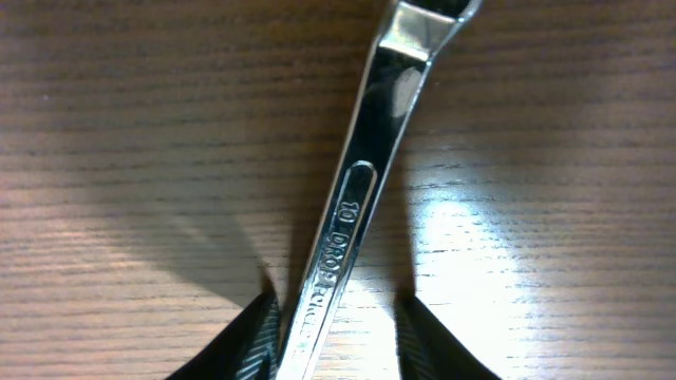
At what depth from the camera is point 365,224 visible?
0.075 m

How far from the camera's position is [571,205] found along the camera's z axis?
80mm

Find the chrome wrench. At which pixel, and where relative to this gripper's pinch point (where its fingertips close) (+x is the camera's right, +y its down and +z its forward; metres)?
(357,169), offset (0.004, -0.038, -0.027)

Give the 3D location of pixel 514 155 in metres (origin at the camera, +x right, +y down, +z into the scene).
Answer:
(0.037, -0.008, 0.073)

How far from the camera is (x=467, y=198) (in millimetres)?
79

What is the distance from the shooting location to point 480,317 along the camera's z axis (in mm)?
98

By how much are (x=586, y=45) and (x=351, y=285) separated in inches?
2.89

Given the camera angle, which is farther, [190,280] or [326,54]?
[190,280]

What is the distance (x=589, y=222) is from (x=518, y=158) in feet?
0.089

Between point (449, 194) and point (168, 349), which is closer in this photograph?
point (449, 194)

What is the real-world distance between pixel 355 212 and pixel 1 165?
0.081 meters

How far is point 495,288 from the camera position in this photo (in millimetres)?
92

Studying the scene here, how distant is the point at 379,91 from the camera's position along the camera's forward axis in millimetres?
61

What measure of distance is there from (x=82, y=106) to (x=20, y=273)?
0.058m

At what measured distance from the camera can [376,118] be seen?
0.209 ft

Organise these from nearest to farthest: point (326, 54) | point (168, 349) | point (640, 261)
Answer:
1. point (326, 54)
2. point (640, 261)
3. point (168, 349)

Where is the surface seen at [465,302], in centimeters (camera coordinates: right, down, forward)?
(3.5, 3.1, 9.5)

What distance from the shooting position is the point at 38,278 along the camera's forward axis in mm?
94
